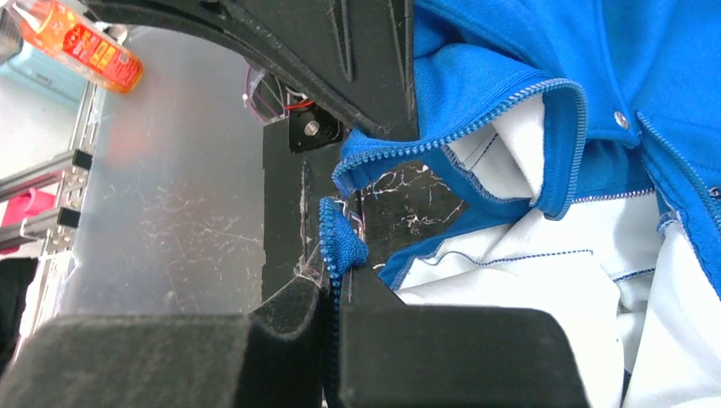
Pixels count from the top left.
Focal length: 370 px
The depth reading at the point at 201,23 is 0.122 metres.
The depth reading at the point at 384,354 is 0.031 metres.
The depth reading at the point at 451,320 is 0.033 metres.
